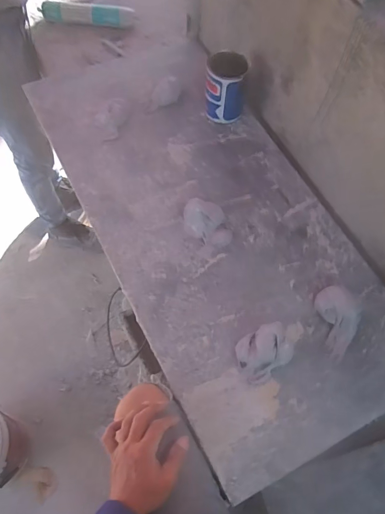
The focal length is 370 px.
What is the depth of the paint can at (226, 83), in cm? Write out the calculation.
Opposite edges: (228, 51), (223, 124)
True span ≈ 17.6 cm
Span in pixels = √((228 − 223)² + (124 − 51)²) = 73 px
Distance from the camera = focal length × true span / span in pixels = 370 × 17.6 / 73 = 89.2 cm
